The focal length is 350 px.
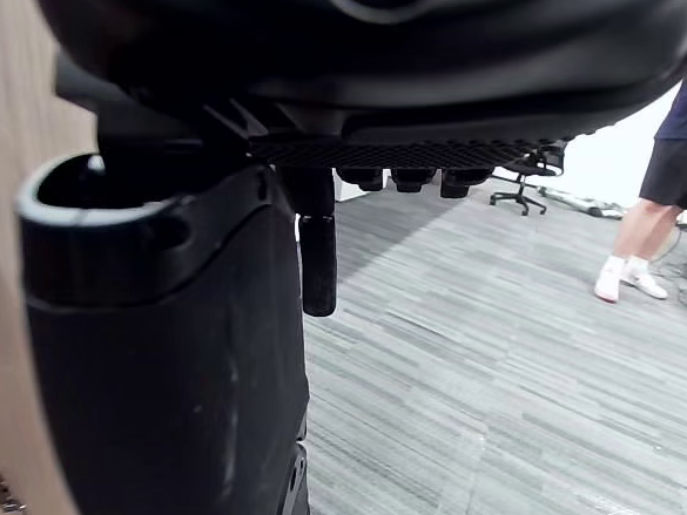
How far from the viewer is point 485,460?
2.924ft

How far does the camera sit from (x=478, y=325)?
1.467 m

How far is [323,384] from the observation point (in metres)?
1.054

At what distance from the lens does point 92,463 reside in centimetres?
7.9

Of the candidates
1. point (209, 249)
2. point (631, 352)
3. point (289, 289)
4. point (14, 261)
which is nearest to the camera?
point (209, 249)

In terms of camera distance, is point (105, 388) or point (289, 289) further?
point (289, 289)

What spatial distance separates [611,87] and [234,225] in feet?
0.232

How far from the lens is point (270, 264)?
0.297 feet

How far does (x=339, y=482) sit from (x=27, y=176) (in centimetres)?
80.5

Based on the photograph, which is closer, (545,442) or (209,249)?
(209,249)

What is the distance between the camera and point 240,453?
0.300 feet

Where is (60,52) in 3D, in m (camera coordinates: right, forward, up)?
(-0.045, 0.056, 0.033)

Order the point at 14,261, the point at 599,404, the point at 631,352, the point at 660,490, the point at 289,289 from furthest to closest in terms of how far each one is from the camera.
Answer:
the point at 631,352 > the point at 599,404 > the point at 660,490 > the point at 14,261 > the point at 289,289

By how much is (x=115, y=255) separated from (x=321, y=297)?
3.36 inches

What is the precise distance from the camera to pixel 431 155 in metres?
0.071

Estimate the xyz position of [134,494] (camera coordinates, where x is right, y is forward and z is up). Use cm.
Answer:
(-4.7, 8.1, -5.4)

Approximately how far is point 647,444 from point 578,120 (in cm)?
141.1

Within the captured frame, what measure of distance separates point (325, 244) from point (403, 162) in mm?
59

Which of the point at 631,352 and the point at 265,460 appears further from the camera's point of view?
the point at 631,352

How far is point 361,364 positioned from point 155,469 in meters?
1.119

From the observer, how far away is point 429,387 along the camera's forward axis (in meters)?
1.096

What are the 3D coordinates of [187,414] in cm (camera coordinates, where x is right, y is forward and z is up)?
(-3.4, 7.9, -3.5)

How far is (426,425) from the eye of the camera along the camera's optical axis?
3.166 feet
